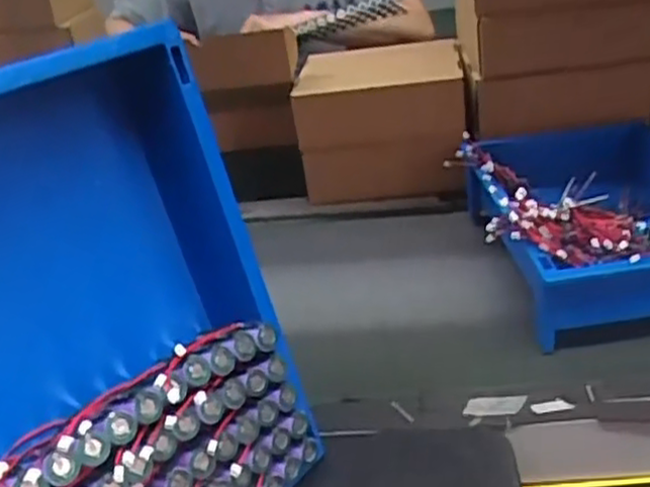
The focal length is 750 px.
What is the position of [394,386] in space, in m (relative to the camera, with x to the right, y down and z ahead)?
(0.058, 0.119, 0.620)

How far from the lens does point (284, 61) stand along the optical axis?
0.834 meters

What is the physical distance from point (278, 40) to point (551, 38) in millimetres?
295

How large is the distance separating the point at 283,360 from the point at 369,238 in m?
0.428

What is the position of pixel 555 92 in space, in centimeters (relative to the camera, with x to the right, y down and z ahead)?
(30.0, -19.7, 95.6)

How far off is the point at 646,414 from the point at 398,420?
0.185 metres

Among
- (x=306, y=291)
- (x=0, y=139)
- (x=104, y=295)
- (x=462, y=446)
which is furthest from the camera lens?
(x=306, y=291)

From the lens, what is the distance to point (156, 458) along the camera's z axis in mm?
424

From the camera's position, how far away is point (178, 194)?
476 millimetres

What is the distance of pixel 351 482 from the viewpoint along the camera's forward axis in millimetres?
519

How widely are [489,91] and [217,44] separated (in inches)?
13.11

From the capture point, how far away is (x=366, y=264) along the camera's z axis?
84.1 cm

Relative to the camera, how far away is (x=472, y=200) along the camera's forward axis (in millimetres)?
889

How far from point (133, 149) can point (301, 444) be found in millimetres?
223

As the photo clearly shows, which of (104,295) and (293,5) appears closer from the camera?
(104,295)

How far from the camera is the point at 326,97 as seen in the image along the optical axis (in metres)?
0.923

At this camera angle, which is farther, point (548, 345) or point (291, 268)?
point (291, 268)

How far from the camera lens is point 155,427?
420mm

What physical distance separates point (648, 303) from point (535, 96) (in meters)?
0.424

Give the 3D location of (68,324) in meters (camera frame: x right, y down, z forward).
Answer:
(-0.154, 0.049, 0.461)

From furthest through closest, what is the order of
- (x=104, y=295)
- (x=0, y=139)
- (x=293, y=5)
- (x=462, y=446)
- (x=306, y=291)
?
(x=293, y=5)
(x=306, y=291)
(x=462, y=446)
(x=104, y=295)
(x=0, y=139)

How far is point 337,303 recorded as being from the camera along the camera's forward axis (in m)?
0.755
